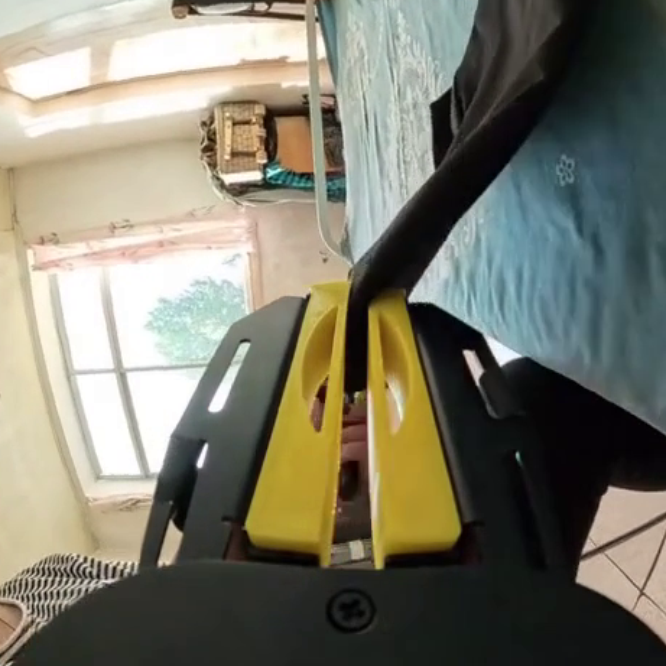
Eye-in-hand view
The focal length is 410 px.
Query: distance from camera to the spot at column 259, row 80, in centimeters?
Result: 196 cm.
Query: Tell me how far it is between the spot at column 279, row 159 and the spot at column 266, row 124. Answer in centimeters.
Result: 25 cm.
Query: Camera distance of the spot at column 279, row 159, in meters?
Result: 2.45 m.
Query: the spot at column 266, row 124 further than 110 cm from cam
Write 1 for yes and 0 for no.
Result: 1
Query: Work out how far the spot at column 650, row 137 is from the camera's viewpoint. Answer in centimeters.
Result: 17 cm.
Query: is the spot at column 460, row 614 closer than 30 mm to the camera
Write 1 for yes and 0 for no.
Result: 0
